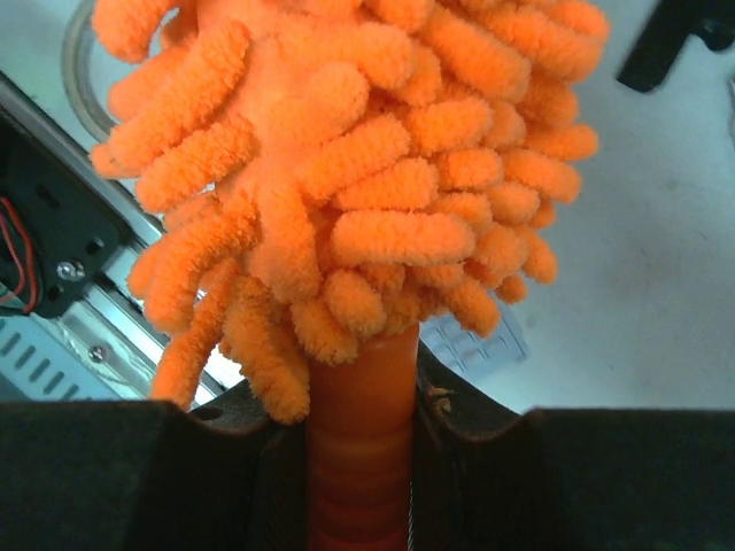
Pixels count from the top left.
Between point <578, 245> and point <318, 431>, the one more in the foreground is point <318, 431>.
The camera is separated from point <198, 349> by 8.0 cm.
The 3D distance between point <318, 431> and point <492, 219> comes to 5.1 cm.
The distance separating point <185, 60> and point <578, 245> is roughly 22.3 cm.
